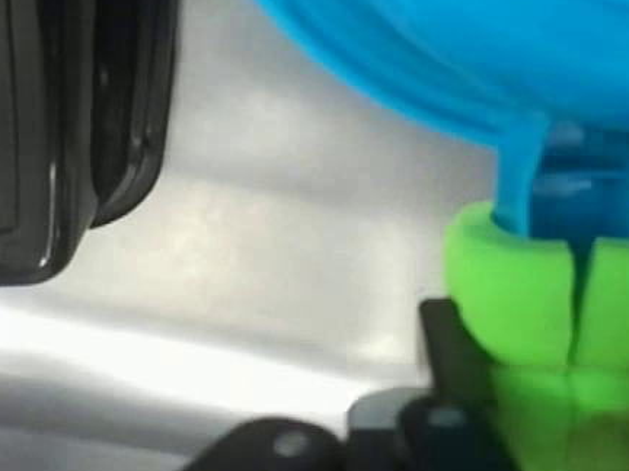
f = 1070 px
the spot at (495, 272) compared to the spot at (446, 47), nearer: the spot at (446, 47)
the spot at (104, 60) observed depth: 28.4 cm
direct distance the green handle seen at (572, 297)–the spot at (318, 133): 18.3 cm
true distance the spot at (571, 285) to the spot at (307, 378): 25.6 cm
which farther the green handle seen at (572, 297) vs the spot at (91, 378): the spot at (91, 378)
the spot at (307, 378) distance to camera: 39.3 cm
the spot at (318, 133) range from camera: 32.2 cm
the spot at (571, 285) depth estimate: 14.4 cm
